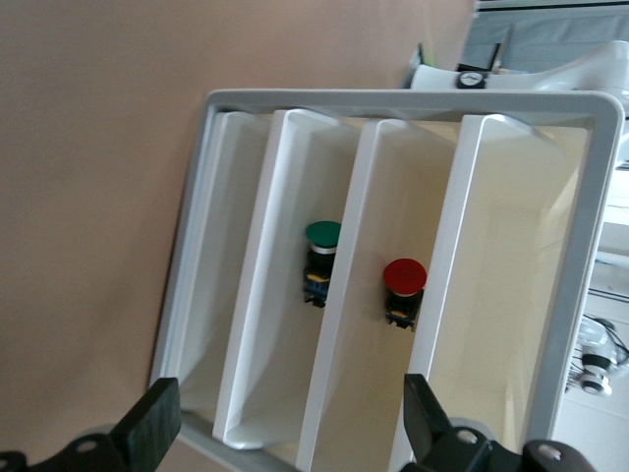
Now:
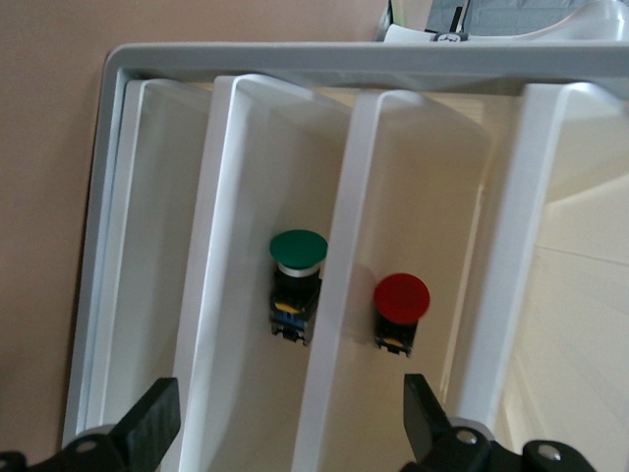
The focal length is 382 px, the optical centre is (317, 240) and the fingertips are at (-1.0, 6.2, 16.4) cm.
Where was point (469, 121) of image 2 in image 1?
[445, 140]
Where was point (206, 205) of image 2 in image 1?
[262, 203]
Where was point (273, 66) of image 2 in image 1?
[312, 103]
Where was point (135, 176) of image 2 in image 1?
[215, 180]
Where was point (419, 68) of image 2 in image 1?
[402, 105]
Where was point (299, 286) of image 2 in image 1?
[325, 261]
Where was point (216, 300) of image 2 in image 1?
[264, 276]
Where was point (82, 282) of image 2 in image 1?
[174, 255]
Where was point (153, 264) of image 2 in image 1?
[222, 244]
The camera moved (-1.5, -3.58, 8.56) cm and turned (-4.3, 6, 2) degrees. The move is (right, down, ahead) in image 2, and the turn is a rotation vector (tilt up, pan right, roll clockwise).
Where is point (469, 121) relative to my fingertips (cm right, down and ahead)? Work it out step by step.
Match in image 1: (445, 140)
Lens distortion: small
Corrected for the turn = (445, 140) rotated by (4.3, -6, -2) degrees = (400, 108)
Shift in x = 400 − 469 = -69 px
Pixels from centre = 400 − 317 = 83 px
Depth = (focal length × move right − pixels from centre × move ahead) / shift = (382 × (-1.5) − 83 × 8.56) / (-69) = (-573 − 710.48) / (-69) = -1283.48 / (-69) = 18.6 cm
Right of the camera = (x − centre x) × depth / focal length = (469 − 317) × 18.6 / 382 = 7.4 cm
Down from the camera = (y − centre y) × depth / focal length = (121 − 240) × 18.6 / 382 = -5.8 cm
From the fingertips = (right, down, depth) − fingertips = (7.4, -5.8, 18.6) − (-1.0, 6.2, 16.4) = (8.4, -12.0, 2.2) cm
Would the fingertips close on that exact spot? no
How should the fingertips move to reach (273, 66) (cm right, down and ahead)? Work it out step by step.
Match in image 1: (312, 103)
Lens distortion: small
Corrected for the turn = (312, 103) rotated by (4.3, -6, -2) degrees = (266, 69)
Shift in x = 266 − 273 = -7 px, too small to triangulate
Depth by eye ≈ 17.4 cm
Right of the camera = (x − centre x) × depth / focal length = (273 − 317) × 17.4 / 382 = -2.0 cm
Down from the camera = (y − centre y) × depth / focal length = (66 − 240) × 17.4 / 382 = -7.9 cm
From the fingertips = (right, down, depth) − fingertips = (-2.0, -7.9, 17.4) − (-1.0, 6.2, 16.4) = (-1.0, -14.1, 1.0) cm
Would the fingertips close on that exact spot? no
